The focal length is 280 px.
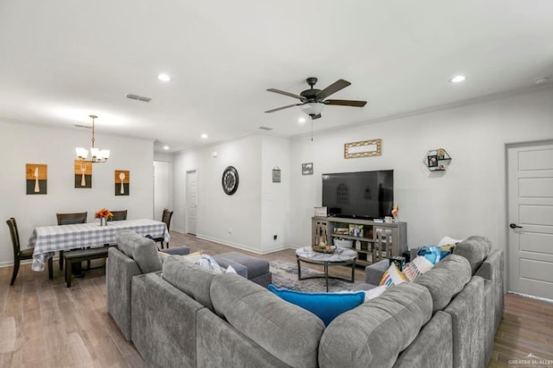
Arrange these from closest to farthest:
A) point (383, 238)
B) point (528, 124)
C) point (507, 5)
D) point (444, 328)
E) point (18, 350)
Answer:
1. point (444, 328)
2. point (507, 5)
3. point (18, 350)
4. point (528, 124)
5. point (383, 238)

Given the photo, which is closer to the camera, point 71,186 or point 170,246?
point 71,186

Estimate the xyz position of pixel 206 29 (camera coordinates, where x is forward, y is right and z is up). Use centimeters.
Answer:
(218, -55, 122)

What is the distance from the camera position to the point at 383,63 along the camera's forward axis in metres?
2.81

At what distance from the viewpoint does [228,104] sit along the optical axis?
4.07 m

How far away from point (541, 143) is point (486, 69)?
1433mm

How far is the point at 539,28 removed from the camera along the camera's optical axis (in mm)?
2200

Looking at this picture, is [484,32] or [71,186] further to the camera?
[71,186]

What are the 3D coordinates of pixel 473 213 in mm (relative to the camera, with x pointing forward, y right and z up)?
(3944, 2773, -423)

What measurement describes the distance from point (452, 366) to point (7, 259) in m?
6.65

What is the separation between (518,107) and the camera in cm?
360

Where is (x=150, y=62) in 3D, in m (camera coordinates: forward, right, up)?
(2.71, -1.24, 1.19)

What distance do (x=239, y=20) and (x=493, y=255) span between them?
9.92 feet

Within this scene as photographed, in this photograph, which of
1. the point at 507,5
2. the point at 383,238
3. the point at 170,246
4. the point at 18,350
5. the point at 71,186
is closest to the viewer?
the point at 507,5

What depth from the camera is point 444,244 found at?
3068 millimetres

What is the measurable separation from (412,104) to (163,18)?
3478 mm

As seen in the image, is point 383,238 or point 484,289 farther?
point 383,238

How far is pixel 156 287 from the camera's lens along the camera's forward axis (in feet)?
6.22

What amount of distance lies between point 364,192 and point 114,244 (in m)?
4.23

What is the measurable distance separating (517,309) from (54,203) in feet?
24.6

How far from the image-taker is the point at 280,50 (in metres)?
2.50

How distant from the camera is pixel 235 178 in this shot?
6.47 metres

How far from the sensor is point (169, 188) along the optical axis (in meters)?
8.97
